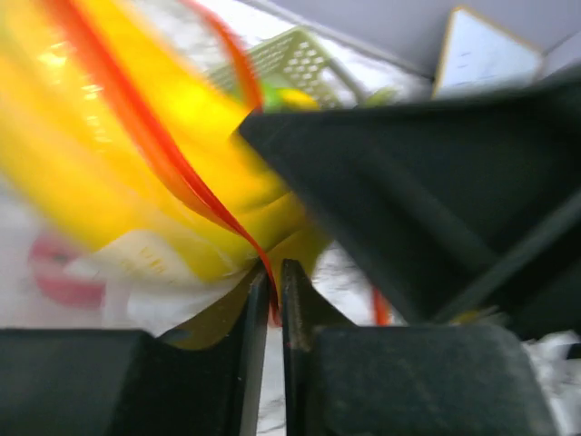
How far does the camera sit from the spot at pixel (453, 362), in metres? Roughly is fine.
About 0.03 m from the camera.
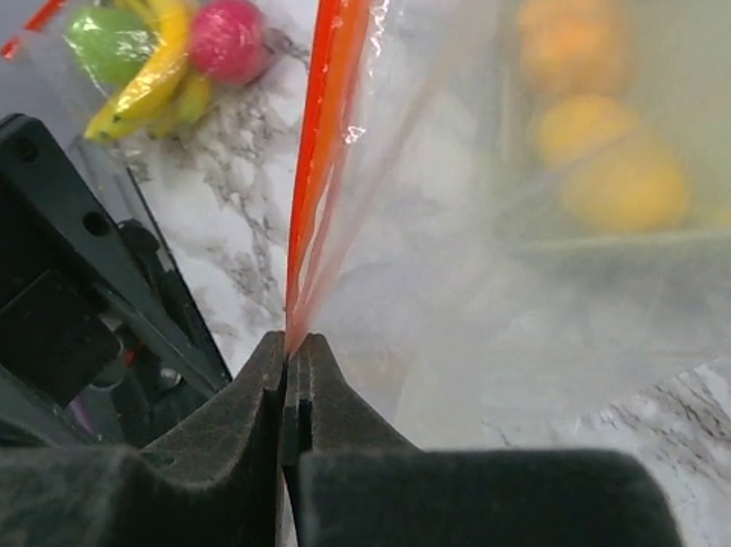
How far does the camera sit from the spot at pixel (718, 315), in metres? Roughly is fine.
About 0.35 m from the camera.
